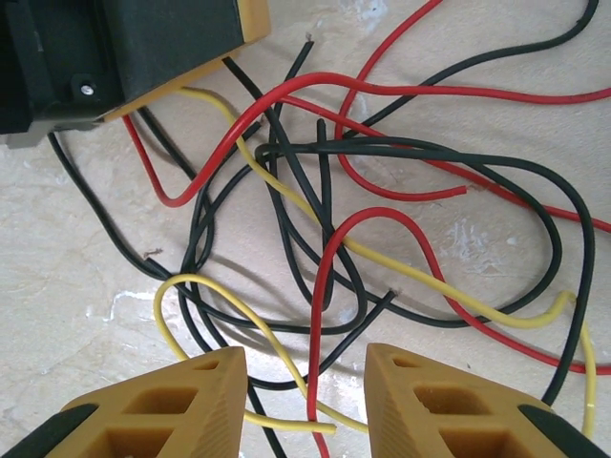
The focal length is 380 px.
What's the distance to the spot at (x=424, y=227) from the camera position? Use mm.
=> That's 157 mm.
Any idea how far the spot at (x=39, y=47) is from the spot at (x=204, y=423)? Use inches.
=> Around 3.5 in.
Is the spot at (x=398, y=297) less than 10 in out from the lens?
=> Yep.
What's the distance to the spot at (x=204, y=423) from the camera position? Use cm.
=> 6.0 cm.
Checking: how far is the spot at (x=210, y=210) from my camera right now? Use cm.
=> Somewhere near 16.8 cm.
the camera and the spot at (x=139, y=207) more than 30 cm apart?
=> Nope.
